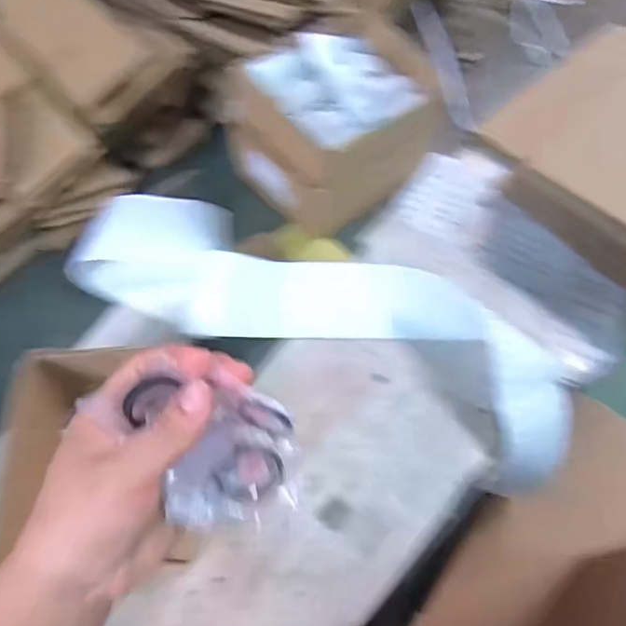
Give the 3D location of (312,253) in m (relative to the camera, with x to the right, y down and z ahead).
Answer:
(0.000, -0.069, 0.646)

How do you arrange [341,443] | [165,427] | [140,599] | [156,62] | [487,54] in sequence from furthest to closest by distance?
[487,54], [156,62], [341,443], [140,599], [165,427]

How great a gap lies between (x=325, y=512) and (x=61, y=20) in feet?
2.091

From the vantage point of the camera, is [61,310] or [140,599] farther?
[61,310]

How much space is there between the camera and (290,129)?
0.580m

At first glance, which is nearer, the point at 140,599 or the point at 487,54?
the point at 140,599

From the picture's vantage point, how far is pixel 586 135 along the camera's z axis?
2.035 feet

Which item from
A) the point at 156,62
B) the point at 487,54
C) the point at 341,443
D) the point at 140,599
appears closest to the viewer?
the point at 140,599

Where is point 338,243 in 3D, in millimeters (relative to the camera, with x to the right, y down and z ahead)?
(31, -82, 653)

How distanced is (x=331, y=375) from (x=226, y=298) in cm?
13.4

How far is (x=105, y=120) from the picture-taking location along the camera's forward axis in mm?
612

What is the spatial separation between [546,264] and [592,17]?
20.32 inches

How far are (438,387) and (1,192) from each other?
482 millimetres

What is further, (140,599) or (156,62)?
(156,62)

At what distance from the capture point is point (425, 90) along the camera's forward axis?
0.617 metres

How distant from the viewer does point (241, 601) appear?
489 millimetres

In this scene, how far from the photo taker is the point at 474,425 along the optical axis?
531 millimetres

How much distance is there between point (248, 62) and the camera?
0.579 meters

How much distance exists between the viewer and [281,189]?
24.54 inches

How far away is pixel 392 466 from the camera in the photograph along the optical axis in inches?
20.79

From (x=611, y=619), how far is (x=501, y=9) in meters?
0.801

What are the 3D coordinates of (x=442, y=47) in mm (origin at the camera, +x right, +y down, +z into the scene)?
(182, -371, 762)

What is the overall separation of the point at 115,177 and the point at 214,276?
0.682 feet
